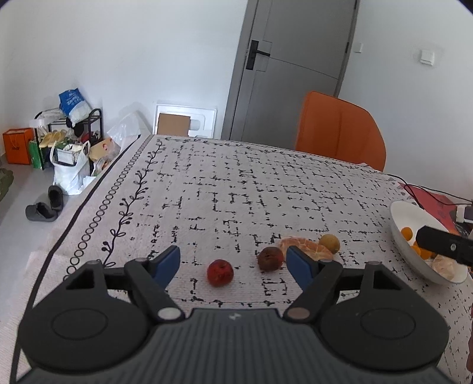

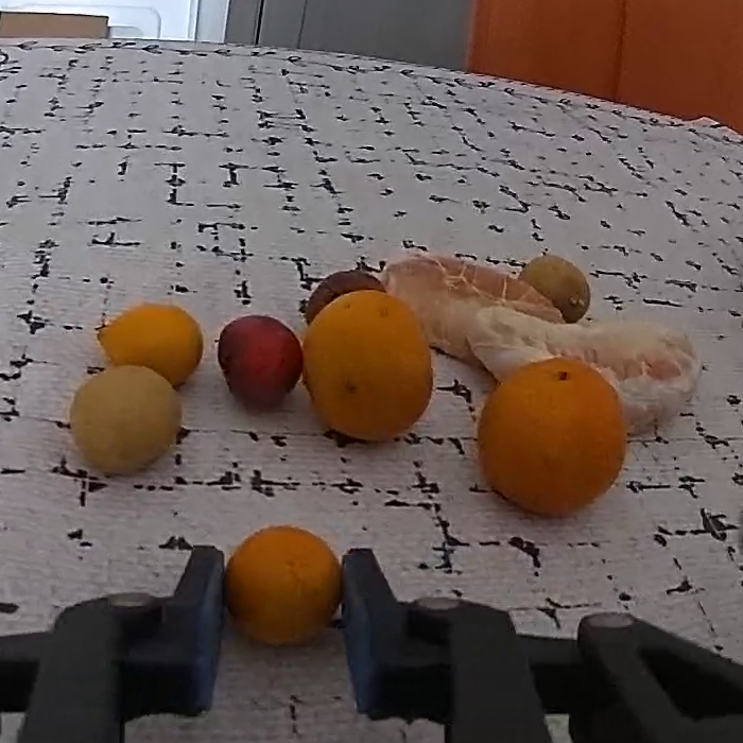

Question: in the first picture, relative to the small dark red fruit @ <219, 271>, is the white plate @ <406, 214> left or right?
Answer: Right

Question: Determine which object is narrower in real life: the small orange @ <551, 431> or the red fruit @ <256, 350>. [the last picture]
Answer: The red fruit

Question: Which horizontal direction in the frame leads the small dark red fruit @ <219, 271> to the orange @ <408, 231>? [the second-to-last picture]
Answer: Right

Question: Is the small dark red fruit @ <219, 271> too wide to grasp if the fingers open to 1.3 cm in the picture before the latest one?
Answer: Yes

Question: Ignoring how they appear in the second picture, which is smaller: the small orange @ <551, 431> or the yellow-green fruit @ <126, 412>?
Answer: The yellow-green fruit

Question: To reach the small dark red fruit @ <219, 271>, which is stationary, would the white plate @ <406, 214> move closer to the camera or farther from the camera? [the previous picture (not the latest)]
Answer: Closer

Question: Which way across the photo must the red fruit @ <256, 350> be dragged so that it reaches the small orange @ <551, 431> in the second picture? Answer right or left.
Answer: Right

